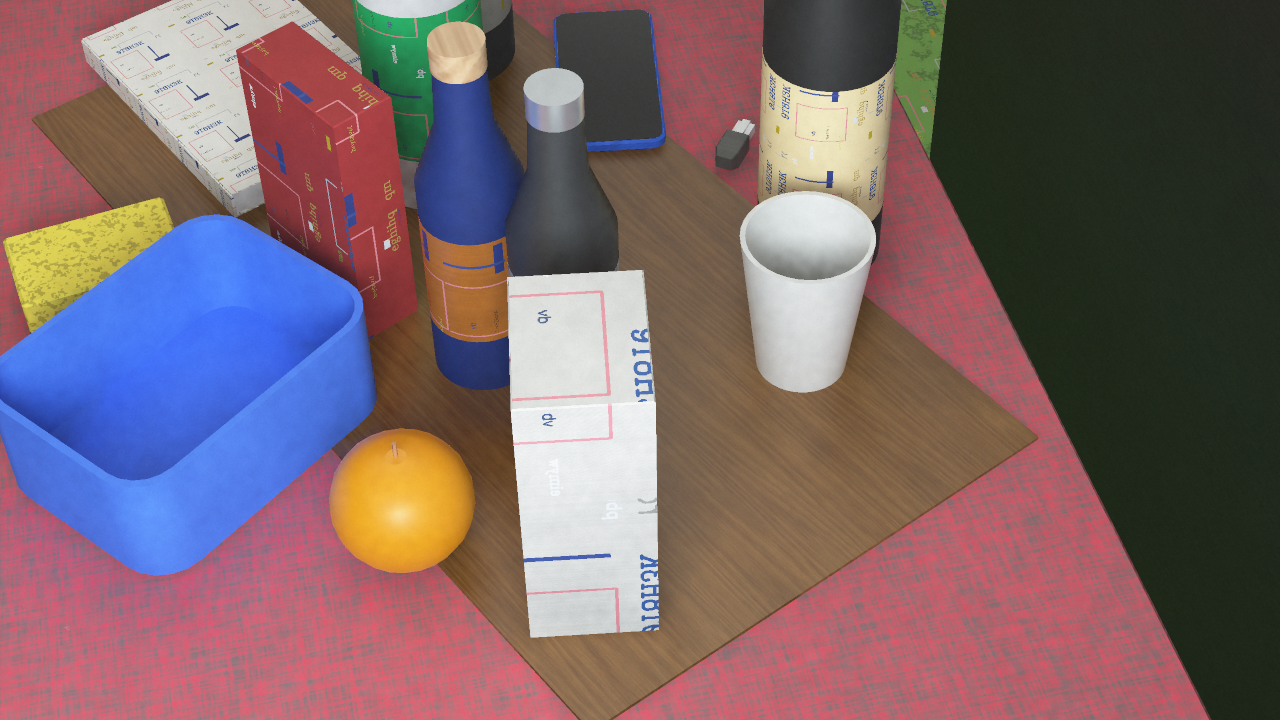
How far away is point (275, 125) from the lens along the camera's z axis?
1.20 meters

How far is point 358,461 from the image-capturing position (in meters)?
1.11

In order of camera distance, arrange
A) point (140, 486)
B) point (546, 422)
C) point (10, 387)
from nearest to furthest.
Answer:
point (546, 422)
point (140, 486)
point (10, 387)

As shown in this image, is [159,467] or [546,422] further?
[159,467]

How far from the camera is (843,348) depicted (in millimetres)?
1211

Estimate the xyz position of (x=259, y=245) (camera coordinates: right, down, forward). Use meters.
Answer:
(-0.219, -0.066, 1.224)

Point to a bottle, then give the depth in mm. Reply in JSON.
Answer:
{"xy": [466, 212], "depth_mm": 1133}

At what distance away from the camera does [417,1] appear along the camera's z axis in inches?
48.21

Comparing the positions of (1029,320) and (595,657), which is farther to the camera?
(1029,320)

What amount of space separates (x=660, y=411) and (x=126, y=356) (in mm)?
312

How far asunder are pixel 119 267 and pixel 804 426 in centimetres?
41.7

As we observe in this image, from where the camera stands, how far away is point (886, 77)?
1.19m

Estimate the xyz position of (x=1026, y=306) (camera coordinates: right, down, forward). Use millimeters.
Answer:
(327, -45, 1800)

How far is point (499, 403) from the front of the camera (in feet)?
4.02

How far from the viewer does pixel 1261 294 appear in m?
1.35

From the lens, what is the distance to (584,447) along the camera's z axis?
100.4 centimetres

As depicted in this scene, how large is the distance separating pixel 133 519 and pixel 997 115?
92.9 cm

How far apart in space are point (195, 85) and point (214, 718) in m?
0.49
